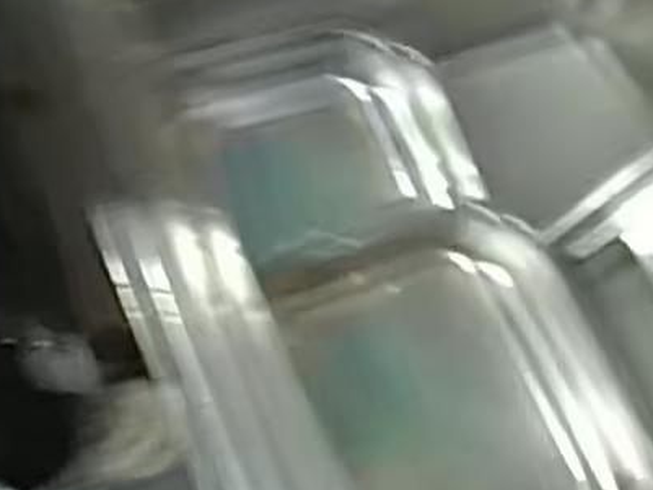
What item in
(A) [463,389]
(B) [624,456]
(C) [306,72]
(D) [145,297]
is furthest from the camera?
(C) [306,72]

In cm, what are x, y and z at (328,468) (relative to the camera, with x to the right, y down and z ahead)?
(0.1, 13.6, 68.8)

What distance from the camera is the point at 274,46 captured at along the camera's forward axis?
1054 millimetres

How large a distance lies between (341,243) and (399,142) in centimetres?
16.4

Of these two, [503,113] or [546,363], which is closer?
[546,363]

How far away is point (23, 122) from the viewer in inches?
41.89

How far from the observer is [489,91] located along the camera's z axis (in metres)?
1.150

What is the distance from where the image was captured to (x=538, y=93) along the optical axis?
1.149 m

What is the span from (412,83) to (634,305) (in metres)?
0.286

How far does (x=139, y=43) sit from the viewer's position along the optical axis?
945 millimetres

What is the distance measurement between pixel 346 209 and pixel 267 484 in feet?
1.426

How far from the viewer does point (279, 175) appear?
3.525 ft

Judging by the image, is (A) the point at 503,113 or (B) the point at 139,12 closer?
(B) the point at 139,12

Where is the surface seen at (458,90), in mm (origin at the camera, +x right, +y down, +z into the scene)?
(136, -160, 1149)

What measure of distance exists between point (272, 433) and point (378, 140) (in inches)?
16.81

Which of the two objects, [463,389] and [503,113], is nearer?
[463,389]

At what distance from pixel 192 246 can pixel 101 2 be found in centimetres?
26.6

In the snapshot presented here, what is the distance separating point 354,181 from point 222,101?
144mm

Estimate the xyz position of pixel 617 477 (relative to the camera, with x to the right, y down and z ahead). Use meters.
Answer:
(0.228, 0.183, 0.867)

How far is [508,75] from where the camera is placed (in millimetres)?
1145

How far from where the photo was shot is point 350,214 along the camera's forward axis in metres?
1.065

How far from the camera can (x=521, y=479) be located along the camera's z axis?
3.033 ft

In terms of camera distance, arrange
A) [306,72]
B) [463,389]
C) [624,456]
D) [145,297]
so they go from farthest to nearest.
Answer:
[306,72] → [463,389] → [624,456] → [145,297]
